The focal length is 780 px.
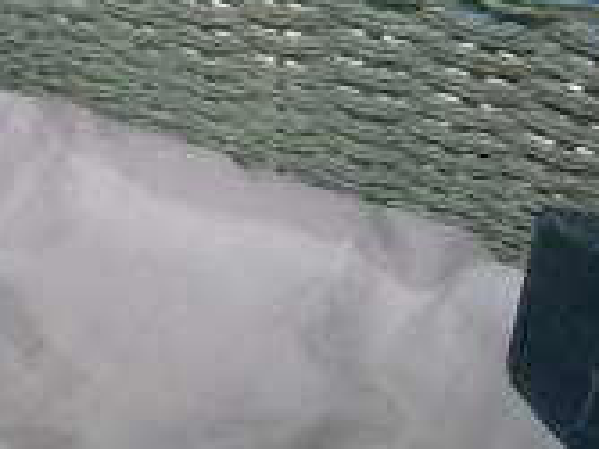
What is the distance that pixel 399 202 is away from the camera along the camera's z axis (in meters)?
0.257

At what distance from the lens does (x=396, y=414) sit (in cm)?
23.6

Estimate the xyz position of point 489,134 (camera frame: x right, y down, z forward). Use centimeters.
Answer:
(4.9, -2.4, 22.2)

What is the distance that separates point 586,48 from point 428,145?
0.053 meters

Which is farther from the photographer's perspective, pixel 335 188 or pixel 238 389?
pixel 335 188

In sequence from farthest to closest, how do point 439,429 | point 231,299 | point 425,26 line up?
1. point 231,299
2. point 439,429
3. point 425,26

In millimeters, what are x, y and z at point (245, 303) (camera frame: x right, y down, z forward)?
(-18, 26, 253)

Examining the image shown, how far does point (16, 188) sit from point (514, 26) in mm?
164

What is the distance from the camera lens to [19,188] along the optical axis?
259 millimetres

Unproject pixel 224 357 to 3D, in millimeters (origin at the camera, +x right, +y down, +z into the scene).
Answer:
(-24, 42, 247)

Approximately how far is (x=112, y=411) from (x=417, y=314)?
0.097 m

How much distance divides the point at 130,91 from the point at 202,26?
49 millimetres

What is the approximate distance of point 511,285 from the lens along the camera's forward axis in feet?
0.789

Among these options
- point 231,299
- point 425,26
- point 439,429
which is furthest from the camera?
point 231,299

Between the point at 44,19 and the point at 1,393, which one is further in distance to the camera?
the point at 44,19

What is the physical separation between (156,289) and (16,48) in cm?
11.1

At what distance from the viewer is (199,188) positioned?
26.4 cm

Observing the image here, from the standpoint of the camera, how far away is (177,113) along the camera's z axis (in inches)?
10.68

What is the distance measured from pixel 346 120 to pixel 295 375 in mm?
79

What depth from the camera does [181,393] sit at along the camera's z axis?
0.794ft

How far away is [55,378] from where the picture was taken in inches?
9.48

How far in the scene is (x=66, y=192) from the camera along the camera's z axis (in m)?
0.262

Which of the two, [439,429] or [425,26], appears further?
[439,429]
